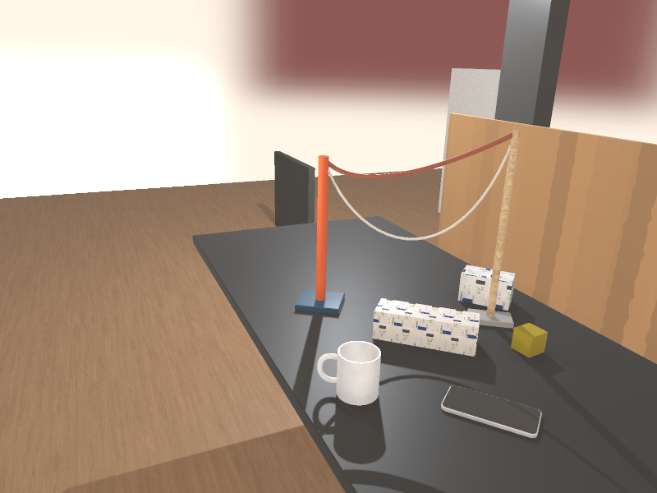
Input: Depth reading at the box near (480, 287)?
Output: 1.29 metres
Input: Can you tell me whether the cube near (529, 339) or the phone near (493, 411) is closer to the camera?
Output: the phone
Input: What depth would a depth sensor at the camera report for the spot at pixel (164, 422)?
Output: 1.84 metres
